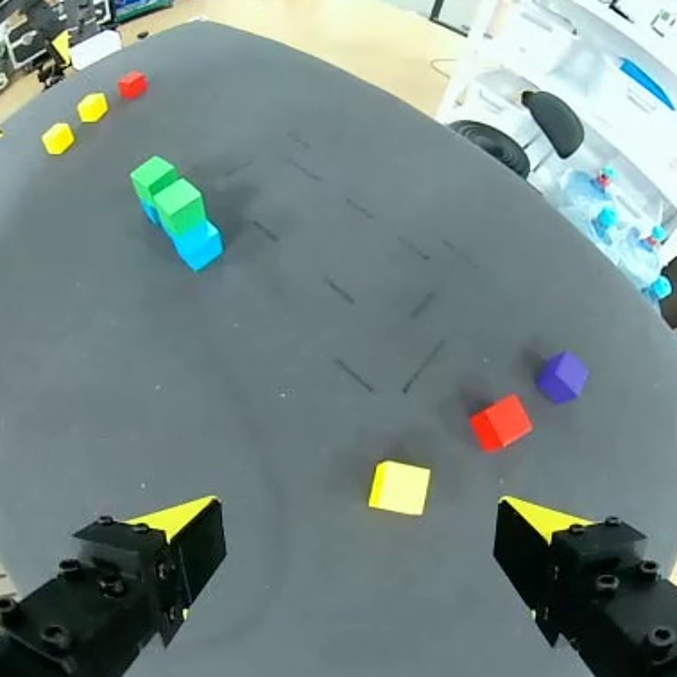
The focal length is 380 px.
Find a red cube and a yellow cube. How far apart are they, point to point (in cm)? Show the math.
Red cube: at (502, 423), depth ~ 25.9 cm
Yellow cube: at (400, 489), depth ~ 23.0 cm
Gap in the image plane ~ 8.4 cm
Depth gap = 25.9 - 23.0 = 2.9 cm
Total distance = sqrt(gap in the image plane**2 + depth gap**2) = sqrt(8.4**2 + 2.9**2) = 8.9 cm
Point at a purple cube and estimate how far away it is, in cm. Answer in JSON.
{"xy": [563, 378], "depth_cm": 28.2}
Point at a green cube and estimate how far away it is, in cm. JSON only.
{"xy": [156, 172], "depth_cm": 24.2}
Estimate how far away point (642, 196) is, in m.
1.191
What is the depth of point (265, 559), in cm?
22.6
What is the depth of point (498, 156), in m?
1.064
